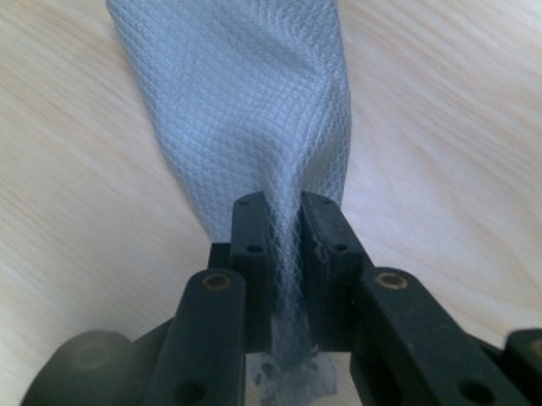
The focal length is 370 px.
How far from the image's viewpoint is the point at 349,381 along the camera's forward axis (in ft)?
0.340

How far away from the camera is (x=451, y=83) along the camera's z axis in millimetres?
136

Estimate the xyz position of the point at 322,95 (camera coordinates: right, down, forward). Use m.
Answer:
(0.014, -0.029, 0.099)

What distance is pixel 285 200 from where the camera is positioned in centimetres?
9.1

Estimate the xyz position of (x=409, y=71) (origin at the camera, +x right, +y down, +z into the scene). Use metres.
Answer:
(0.050, -0.048, 0.136)

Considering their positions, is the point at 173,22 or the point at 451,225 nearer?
the point at 173,22

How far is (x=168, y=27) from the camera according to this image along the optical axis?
107mm

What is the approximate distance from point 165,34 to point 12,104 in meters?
0.065

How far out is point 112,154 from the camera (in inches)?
4.93

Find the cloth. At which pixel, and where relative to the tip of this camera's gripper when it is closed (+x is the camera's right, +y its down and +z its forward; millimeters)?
(246, 102), offset (-9, -35, -10)

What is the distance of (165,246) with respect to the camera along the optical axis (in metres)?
0.123

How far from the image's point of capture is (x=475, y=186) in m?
0.133

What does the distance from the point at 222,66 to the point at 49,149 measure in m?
0.069

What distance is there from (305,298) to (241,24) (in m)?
0.077

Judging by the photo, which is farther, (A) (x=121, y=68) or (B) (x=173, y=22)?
(A) (x=121, y=68)

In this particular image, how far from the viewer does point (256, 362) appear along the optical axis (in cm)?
8.9

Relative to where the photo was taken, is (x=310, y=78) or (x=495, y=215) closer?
(x=310, y=78)

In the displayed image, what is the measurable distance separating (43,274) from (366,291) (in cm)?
10.8
